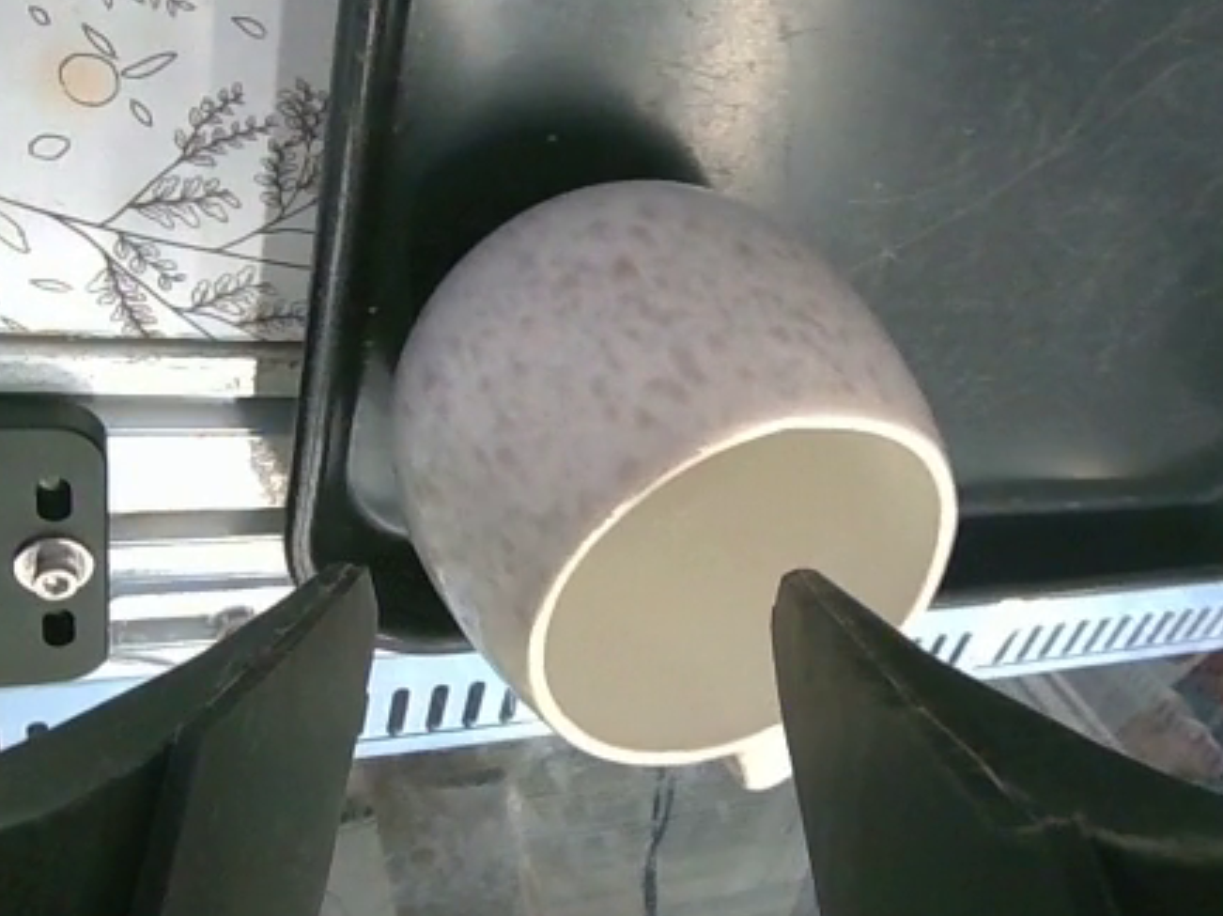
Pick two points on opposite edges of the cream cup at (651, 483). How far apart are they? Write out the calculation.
Physical size ≈ 8.7 cm
Opposite edges: (496, 669), (830, 269)
Apparent size = √((830 − 496)² + (669 − 269)²) = 521 px
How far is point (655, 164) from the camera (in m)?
0.226
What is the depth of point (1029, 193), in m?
0.265
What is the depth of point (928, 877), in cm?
8.7
